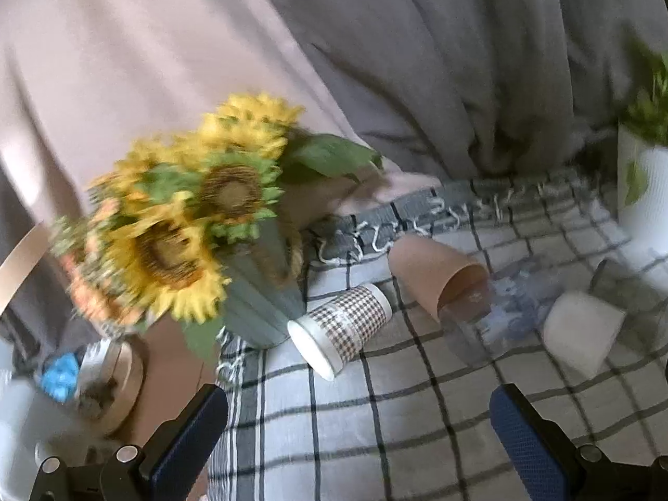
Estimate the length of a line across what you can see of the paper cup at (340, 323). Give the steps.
Real size ≈ 5.6 cm
Edge pixels: (322, 305), (362, 345)
Size in pixels = √((362 − 322)² + (345 − 305)²) = 57 px
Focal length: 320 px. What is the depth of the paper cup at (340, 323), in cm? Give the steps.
Depth = focal length × real size / size in pixels = 320 × 5.6 / 57 = 31.4 cm
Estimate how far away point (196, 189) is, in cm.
19.6
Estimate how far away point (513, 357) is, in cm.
28.2
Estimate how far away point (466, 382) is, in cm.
28.1
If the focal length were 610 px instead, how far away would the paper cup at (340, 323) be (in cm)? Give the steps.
Depth = focal length × real size / size in pixels = 610 × 5.6 / 57 = 59.9 cm
